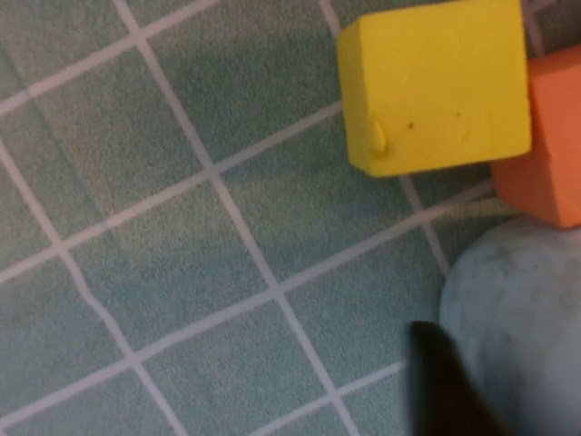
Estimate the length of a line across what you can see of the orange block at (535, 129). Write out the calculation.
Physical size ≈ 3.6 cm
Edge pixels: (535, 58), (535, 216)
Size in pixels = 216 - 58 = 158 px
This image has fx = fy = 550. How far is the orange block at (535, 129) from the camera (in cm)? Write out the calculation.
Distance from the camera = focal length × physical size / size in pixels = 550 × 3.6 / 158 = 12.5 cm
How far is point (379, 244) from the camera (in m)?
0.160
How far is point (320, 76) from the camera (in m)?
0.150
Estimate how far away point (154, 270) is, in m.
0.157
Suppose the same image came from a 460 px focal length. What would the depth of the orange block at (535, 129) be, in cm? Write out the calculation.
Distance from the camera = focal length × physical size / size in pixels = 460 × 3.6 / 158 = 10.5 cm
